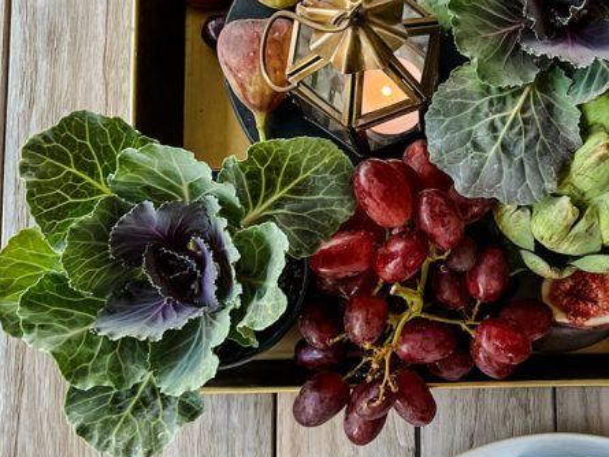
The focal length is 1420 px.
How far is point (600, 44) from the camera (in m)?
0.587
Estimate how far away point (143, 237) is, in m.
0.565
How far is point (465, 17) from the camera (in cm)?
58.4
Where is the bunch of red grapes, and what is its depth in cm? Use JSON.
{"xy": [407, 303], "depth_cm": 66.4}
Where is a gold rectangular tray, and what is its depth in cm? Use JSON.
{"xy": [216, 134], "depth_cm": 76.3}
